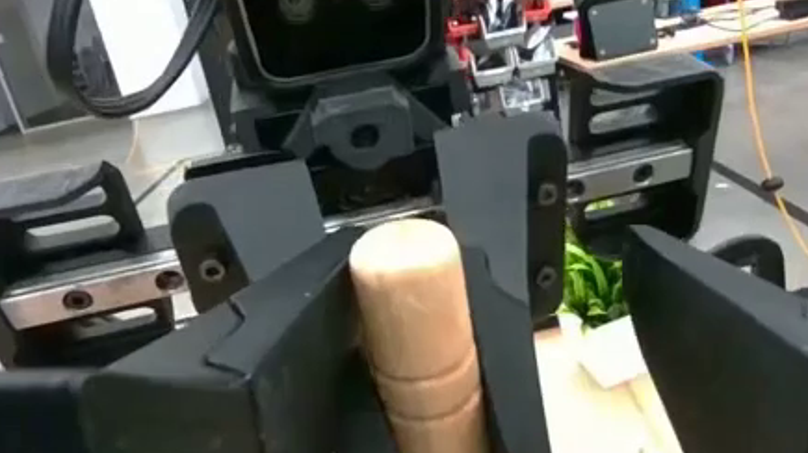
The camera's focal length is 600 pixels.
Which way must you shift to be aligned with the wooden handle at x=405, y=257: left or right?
left

